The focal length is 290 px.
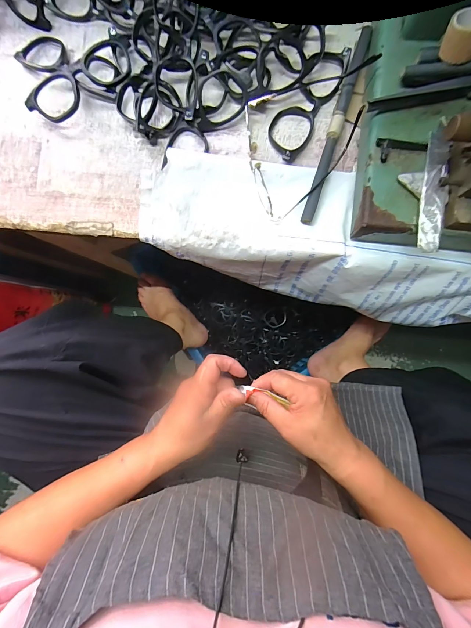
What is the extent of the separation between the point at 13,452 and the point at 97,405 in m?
0.09

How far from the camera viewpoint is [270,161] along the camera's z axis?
33.9 cm

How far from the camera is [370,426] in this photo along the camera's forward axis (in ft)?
1.42

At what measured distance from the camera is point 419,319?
0.40 meters

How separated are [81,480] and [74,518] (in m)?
0.03

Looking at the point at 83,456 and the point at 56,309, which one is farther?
the point at 56,309

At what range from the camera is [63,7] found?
362mm

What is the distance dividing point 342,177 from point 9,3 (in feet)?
1.54

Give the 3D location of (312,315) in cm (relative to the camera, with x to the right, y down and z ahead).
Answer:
(19.0, 0.3, 72.4)

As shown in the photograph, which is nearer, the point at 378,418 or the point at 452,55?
the point at 452,55

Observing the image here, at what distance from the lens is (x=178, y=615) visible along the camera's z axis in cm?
15.9

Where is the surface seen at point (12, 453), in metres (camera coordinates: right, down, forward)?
(-0.238, 0.148, 0.311)

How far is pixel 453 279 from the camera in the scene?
326mm

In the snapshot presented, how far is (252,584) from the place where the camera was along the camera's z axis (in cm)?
17.8

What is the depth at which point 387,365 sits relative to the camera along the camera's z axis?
103.6cm

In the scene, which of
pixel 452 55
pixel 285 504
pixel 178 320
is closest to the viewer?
pixel 285 504

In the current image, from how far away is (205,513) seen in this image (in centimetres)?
21.6

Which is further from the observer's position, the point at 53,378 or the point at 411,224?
the point at 53,378

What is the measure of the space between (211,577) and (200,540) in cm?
2.2

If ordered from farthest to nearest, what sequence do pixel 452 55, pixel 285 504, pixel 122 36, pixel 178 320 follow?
1. pixel 178 320
2. pixel 122 36
3. pixel 452 55
4. pixel 285 504

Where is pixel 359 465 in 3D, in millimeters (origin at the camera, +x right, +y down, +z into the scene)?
(116, 141, 272)

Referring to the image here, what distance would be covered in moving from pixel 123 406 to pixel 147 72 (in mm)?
407

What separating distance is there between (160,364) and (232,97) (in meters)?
0.37
